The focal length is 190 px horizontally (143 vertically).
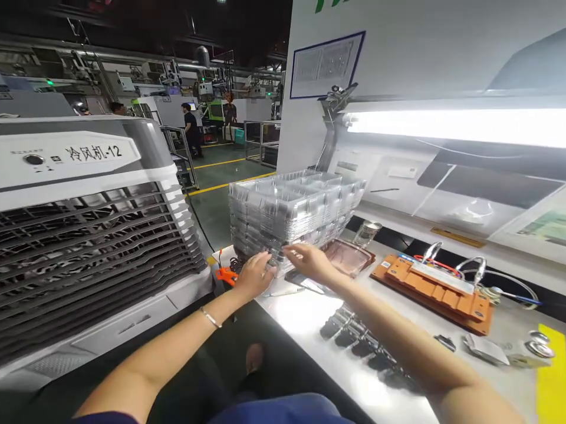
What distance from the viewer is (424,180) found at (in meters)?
0.777

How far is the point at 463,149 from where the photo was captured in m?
0.683

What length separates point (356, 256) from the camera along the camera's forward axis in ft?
2.915

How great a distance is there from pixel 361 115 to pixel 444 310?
0.913 metres

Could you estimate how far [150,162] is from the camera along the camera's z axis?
39.0 cm

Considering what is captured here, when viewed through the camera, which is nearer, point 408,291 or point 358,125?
point 358,125

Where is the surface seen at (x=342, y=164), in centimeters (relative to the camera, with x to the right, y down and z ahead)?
(26.8, -29.5, 92.2)

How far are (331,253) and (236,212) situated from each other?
53.7 centimetres

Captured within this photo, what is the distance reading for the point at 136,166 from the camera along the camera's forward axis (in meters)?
0.381

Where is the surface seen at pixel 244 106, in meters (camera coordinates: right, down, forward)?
(-1.205, -4.322, 5.495)

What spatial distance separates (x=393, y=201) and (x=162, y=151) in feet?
2.943

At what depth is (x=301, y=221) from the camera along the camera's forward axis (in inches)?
22.44

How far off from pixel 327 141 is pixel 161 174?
2.533 ft

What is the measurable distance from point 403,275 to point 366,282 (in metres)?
0.142

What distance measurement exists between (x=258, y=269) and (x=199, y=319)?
16.4 cm

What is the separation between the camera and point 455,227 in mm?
801

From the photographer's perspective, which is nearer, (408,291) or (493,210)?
(493,210)

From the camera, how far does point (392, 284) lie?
0.807 metres

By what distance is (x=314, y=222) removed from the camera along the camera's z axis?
63.4 cm

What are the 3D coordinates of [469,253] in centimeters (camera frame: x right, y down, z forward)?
(73.3, 22.2, 87.7)
